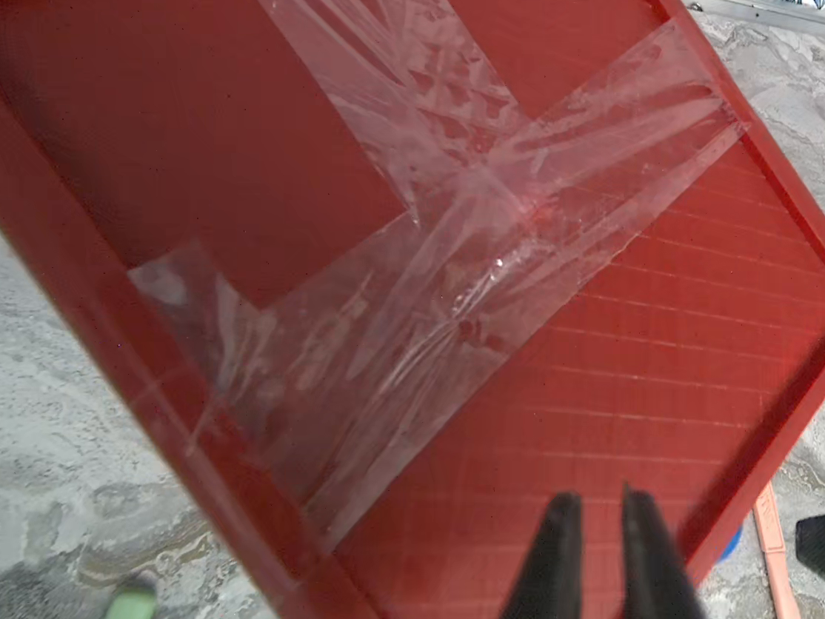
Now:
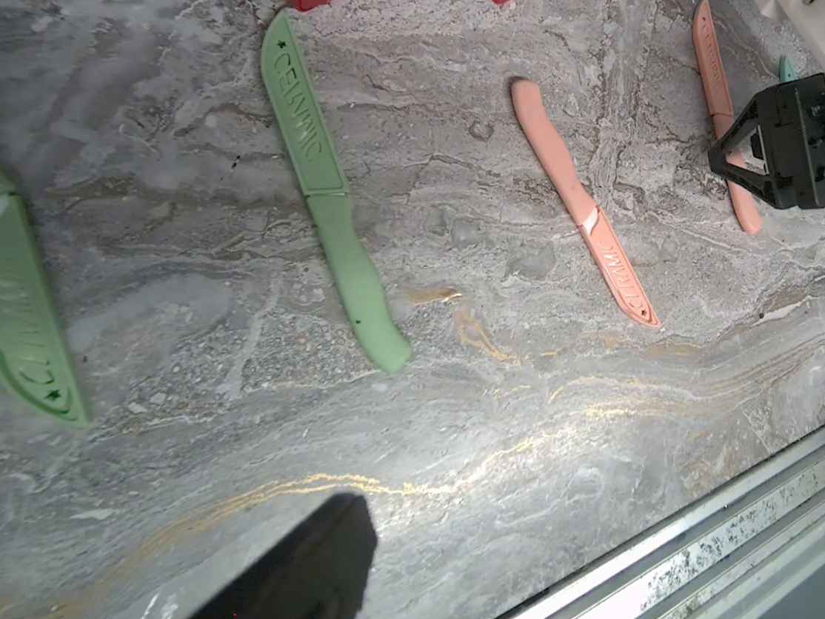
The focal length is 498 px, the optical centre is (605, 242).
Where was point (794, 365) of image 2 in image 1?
out of view
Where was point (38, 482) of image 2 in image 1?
out of view
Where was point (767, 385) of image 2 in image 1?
out of view
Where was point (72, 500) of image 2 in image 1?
out of view
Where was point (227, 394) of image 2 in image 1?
out of view
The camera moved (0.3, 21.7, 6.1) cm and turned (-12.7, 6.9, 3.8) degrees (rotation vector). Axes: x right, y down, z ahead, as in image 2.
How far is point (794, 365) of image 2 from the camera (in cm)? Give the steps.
Match in image 1: out of view, so can't triangulate
Depth ~ 39.8 cm
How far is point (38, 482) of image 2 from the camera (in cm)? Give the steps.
Match in image 1: out of view, so can't triangulate
Depth ~ 19.0 cm
